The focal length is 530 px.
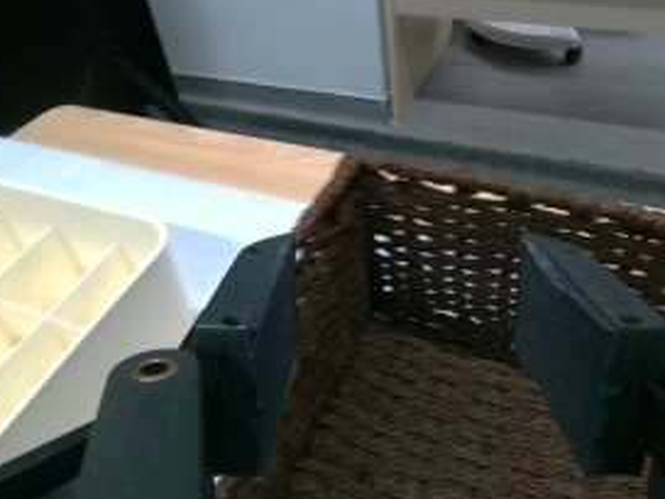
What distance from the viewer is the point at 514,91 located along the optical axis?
1.586m

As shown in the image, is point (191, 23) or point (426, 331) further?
point (191, 23)

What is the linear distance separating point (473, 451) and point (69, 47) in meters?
1.494

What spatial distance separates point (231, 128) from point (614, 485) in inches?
61.53

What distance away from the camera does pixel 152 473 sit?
0.051 m

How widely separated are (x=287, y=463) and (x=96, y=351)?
0.358 feet

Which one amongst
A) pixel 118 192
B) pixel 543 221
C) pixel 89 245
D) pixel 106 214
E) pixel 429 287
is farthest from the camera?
pixel 118 192

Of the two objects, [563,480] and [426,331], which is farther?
[426,331]

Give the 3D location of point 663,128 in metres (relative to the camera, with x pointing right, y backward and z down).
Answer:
(0.897, -1.375, -0.328)

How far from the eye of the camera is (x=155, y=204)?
45.9cm

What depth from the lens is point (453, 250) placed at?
0.270 metres

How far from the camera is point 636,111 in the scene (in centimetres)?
144.0

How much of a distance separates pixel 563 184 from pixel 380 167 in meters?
1.272

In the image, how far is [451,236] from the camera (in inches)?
10.39

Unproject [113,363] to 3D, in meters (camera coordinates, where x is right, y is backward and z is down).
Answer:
(-0.113, -0.283, 0.059)

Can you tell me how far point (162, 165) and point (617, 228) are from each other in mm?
424

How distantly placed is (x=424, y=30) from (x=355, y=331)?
4.881 feet

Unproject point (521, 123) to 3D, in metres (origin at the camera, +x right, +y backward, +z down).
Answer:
(0.538, -1.470, -0.357)

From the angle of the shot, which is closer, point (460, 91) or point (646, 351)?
point (646, 351)

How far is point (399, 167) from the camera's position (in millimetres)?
249

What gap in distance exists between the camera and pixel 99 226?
13.56 inches

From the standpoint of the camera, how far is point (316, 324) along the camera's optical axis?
0.248 meters

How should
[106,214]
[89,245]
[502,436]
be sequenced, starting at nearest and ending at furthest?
[502,436]
[106,214]
[89,245]
